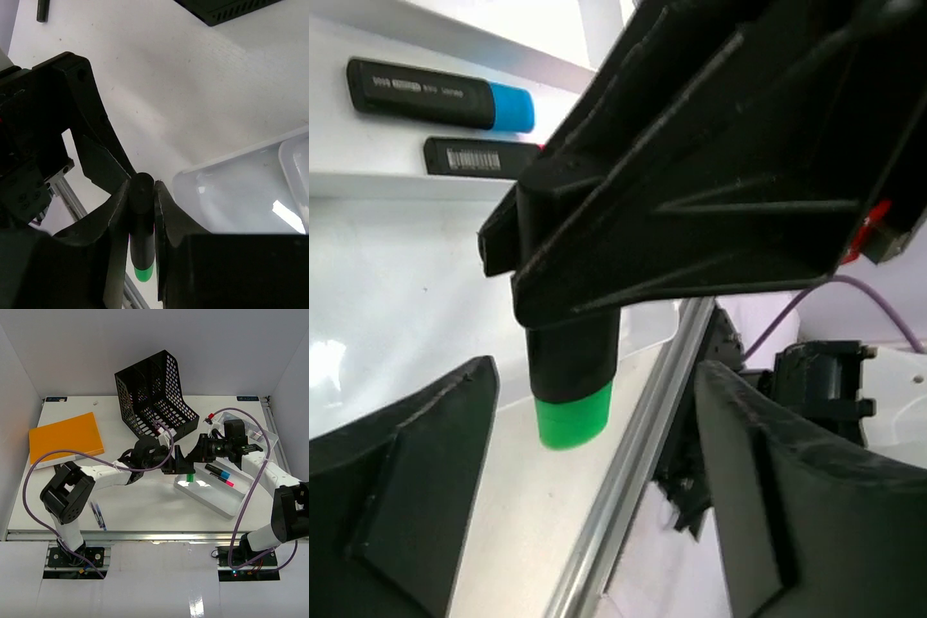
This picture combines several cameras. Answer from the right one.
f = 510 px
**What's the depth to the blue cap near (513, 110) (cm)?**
28.4 cm

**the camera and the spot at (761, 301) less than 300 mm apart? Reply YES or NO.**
NO

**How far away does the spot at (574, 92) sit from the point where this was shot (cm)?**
35.8 cm

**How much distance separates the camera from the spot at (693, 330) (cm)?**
47.9 cm

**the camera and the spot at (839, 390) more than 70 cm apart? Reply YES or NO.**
NO

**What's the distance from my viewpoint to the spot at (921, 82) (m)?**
0.092 m

